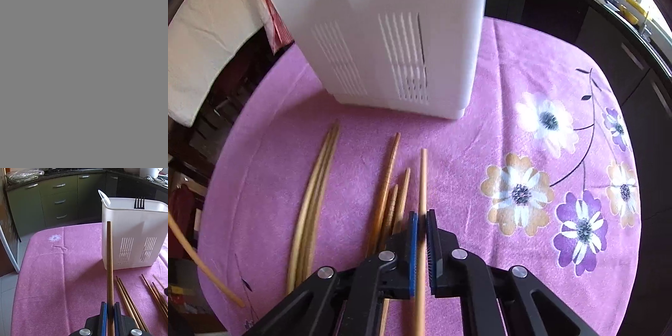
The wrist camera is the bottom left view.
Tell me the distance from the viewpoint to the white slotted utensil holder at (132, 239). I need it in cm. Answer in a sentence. The depth of the white slotted utensil holder at (132, 239) is 25.4 cm.
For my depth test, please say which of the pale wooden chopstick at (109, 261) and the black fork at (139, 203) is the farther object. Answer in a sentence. When the pale wooden chopstick at (109, 261) and the black fork at (139, 203) are compared by camera distance, the farther is the black fork.
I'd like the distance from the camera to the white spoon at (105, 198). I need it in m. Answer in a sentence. The white spoon at (105, 198) sits 0.237 m from the camera.
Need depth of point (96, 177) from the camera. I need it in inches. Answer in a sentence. In this image, the depth of point (96, 177) is roughly 62.8 in.
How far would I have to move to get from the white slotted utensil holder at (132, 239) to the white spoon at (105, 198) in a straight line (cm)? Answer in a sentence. Measured in 3D, the distance from the white slotted utensil holder at (132, 239) to the white spoon at (105, 198) is 9.8 cm.
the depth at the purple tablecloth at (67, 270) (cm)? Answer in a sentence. In camera coordinates, the purple tablecloth at (67, 270) has a depth of 32.6 cm.
